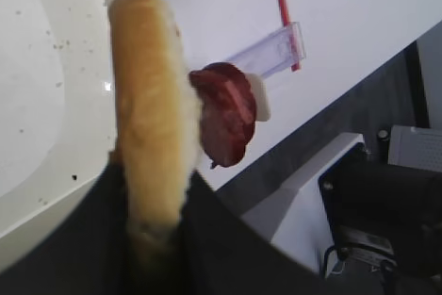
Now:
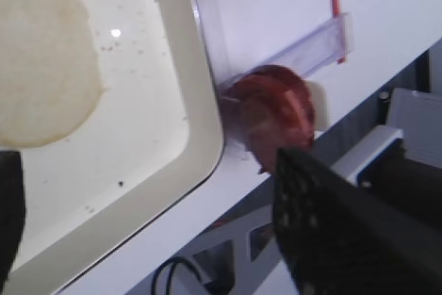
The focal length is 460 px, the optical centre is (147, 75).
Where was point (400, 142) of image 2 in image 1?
[361, 146]
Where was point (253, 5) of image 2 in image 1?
[201, 11]
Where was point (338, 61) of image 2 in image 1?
[292, 68]
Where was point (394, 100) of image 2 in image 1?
[393, 137]
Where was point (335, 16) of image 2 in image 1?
[285, 25]
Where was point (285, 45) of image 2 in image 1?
[236, 51]
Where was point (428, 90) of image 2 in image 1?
[427, 125]
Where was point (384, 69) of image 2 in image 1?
[343, 78]
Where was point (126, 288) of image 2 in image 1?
hidden
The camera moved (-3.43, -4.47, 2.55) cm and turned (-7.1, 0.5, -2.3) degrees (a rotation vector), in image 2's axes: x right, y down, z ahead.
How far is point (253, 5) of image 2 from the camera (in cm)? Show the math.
Match in image 1: (201, 11)
Lens distortion: small
Corrected for the turn = (201, 11) rotated by (7.1, -0.5, 2.3) degrees = (202, -46)
Shift in x = 202 − 253 = -51 px
Pixels from centre = 202 − 147 = 55 px
Depth = (focal length × move right − pixels from centre × move ahead) ÷ shift = (460 × (-3.43) − 55 × 2.55) ÷ (-51) = (-1577.8 − 140.25) ÷ (-51) = -1718.05 ÷ (-51) = 33.7 cm
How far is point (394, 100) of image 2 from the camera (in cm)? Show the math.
Match in image 1: (393, 137)
Lens distortion: small
Corrected for the turn = (393, 137) rotated by (7.1, -0.5, 2.3) degrees = (384, 89)
Shift in y = 89 − 100 = -11 px
Pixels from centre = 89 − 75 = 14 px
Depth = (focal length × move down − pixels from centre × move ahead) ÷ shift = (460 × (-4.47) − 14 × 2.55) ÷ (-11) = (-2056.2 − 35.7) ÷ (-11) = -2091.9 ÷ (-11) = 190.2 cm
